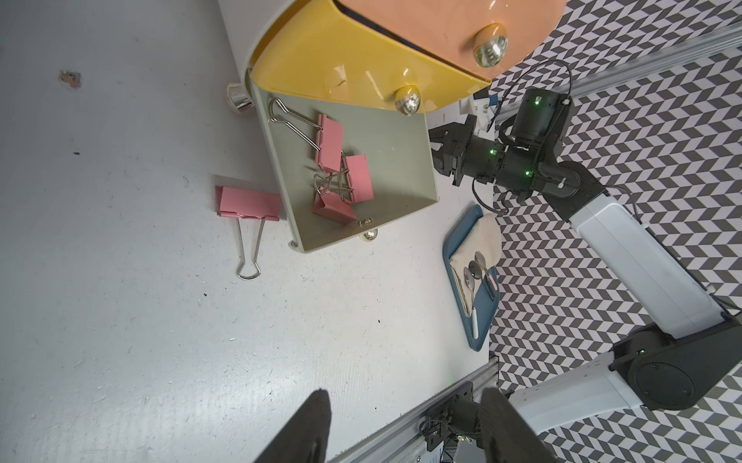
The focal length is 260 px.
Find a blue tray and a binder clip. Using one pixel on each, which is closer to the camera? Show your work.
Blue tray: pixel (485, 304), depth ≈ 71.5 cm
Binder clip: pixel (240, 203), depth ≈ 23.9 cm
Compare the depths: 23.9 < 71.5
Answer: binder clip
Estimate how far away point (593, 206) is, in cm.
33.7
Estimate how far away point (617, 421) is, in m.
0.623
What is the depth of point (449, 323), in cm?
57.8
